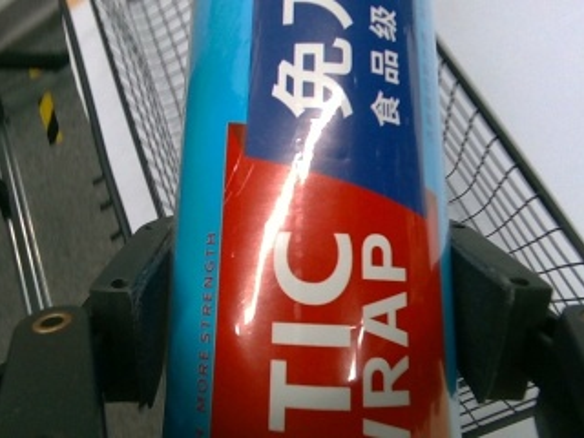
measured distance the box at (x=320, y=227) to the spot at (x=119, y=281) - 0.038 m
distant one of the spot at (x=2, y=125), the box at (x=320, y=227) - The spot at (x=2, y=125)
the spot at (x=400, y=351) distance from lens - 0.067 m
the spot at (x=329, y=312) z-depth - 0.065 m
depth to the spot at (x=464, y=349) - 0.084 m
the spot at (x=73, y=114) depth (from camera) - 1.181 m
the spot at (x=119, y=281) camera range - 0.070 m
